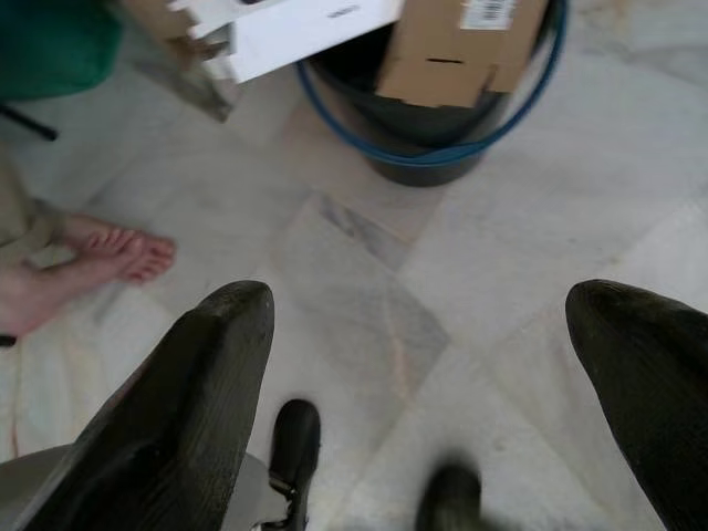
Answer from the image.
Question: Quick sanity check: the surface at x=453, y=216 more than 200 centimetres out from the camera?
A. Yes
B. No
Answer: B.

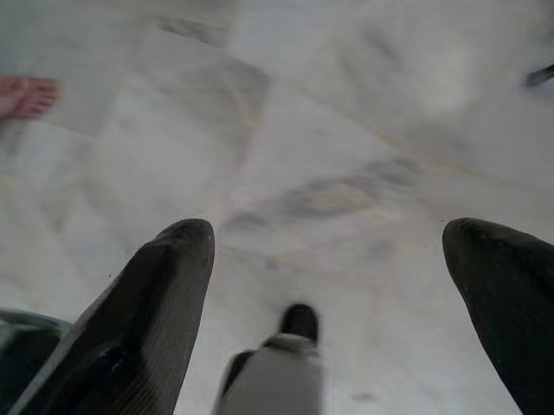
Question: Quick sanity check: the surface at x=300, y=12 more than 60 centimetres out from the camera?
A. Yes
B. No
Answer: A.

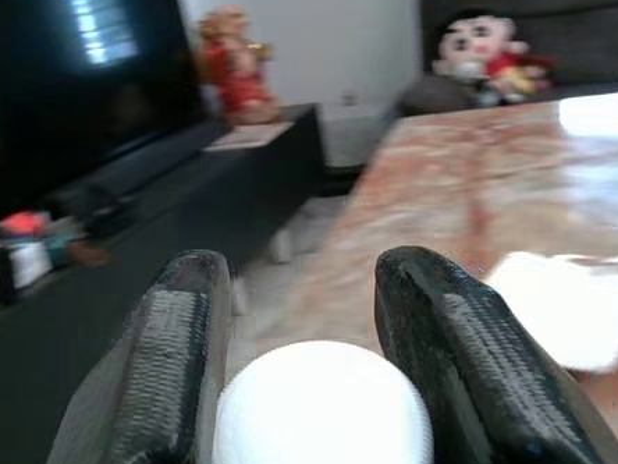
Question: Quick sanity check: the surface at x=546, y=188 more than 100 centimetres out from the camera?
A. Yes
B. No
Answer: B.

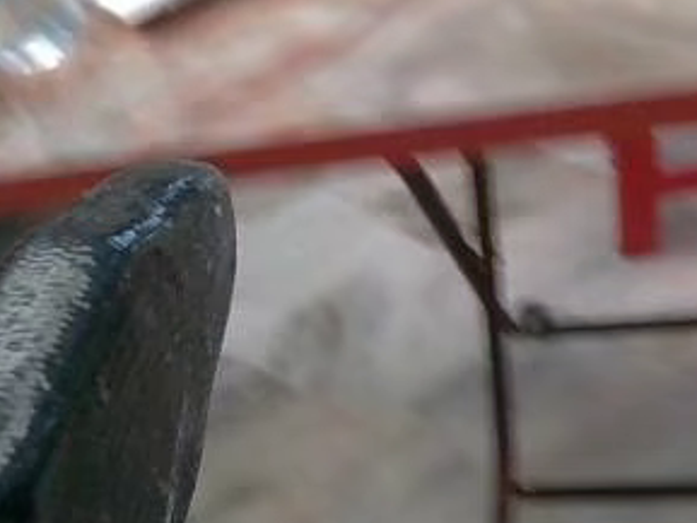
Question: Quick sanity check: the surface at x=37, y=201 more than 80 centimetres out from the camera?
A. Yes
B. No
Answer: B.

